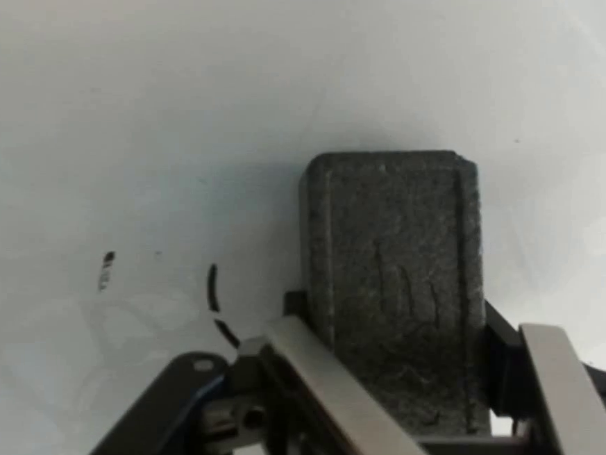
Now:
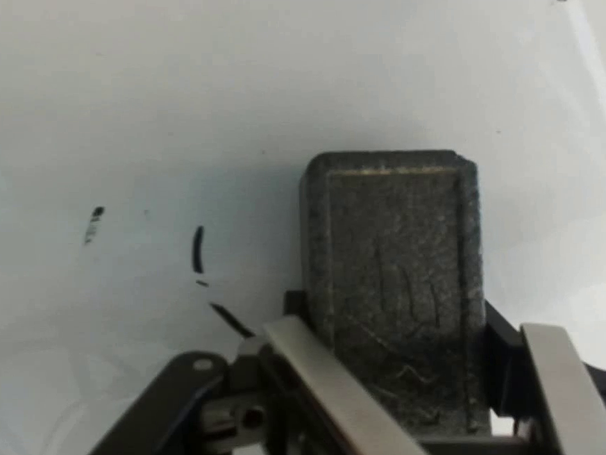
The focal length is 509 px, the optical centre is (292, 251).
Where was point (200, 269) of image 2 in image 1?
[216, 308]
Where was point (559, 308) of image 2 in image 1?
[581, 319]
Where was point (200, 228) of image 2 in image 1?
[213, 266]
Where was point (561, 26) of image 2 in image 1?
[584, 20]
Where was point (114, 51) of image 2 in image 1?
[109, 86]
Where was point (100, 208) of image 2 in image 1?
[111, 253]
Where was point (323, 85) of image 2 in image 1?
[330, 105]
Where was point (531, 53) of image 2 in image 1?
[550, 53]
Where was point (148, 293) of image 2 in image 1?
[166, 333]
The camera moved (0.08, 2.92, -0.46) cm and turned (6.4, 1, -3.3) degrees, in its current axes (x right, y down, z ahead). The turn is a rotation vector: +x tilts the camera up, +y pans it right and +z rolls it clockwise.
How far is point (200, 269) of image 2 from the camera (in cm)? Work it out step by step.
Match in image 1: (216, 308)
Lens distortion: small
With the camera's turn undone = (216, 308) rotated by (-6.4, -1, 3.3) degrees = (200, 362)
Disparity in y = 362 - 269 = 93 px
Pixels from centre = 362 - 251 = 111 px
Depth = (focal length * move down - pixels from centre * move ahead) / disparity = (509 * 2.92 - 111 * (-0.46)) / 93 = (1486.28 - (-51.06)) / 93 = 1537.34 / 93 = 16.5 cm
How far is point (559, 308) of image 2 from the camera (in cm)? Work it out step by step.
Match in image 1: (581, 319)
Lens distortion: small
With the camera's turn undone = (581, 319) rotated by (-6.4, -1, 3.3) degrees = (570, 394)
Disparity in y = 394 - 308 = 86 px
Pixels from centre = 394 - 251 = 143 px
Depth = (focal length * move down - pixels from centre * move ahead) / disparity = (509 * 2.92 - 143 * (-0.46)) / 86 = (1486.28 - (-65.78)) / 86 = 1552.06 / 86 = 18.0 cm
